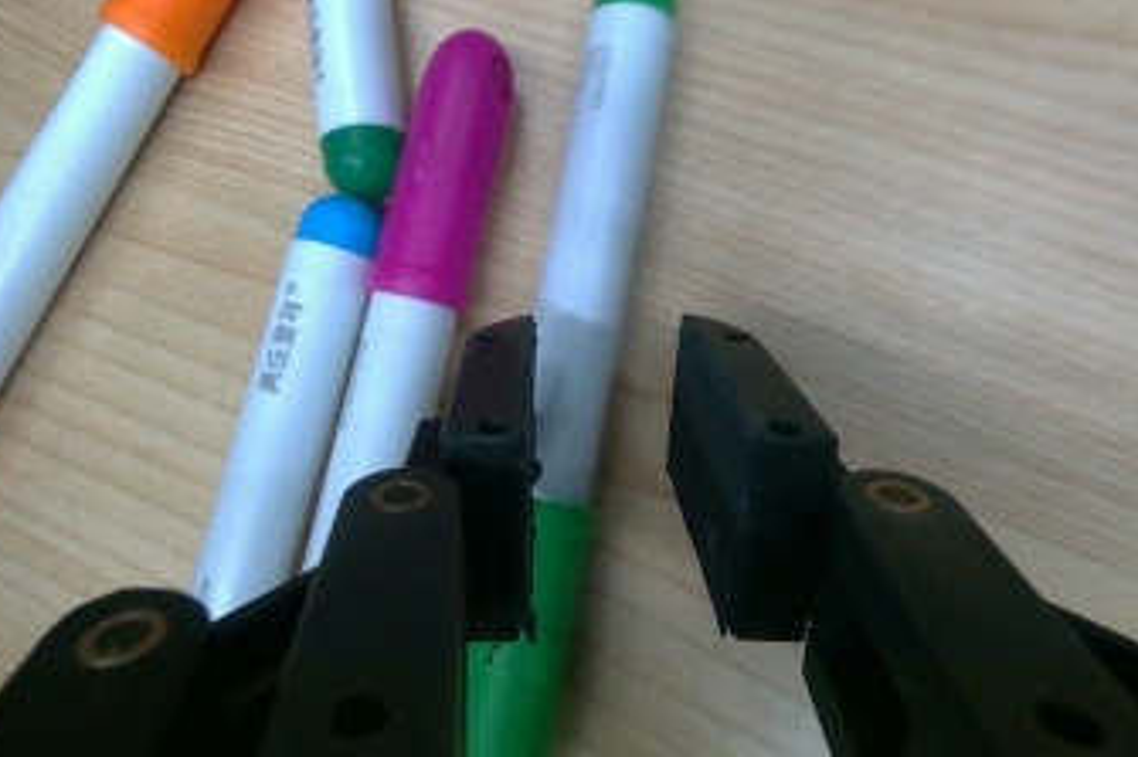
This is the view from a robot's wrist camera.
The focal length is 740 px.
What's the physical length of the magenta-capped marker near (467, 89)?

5cm

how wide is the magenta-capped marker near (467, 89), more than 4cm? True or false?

false

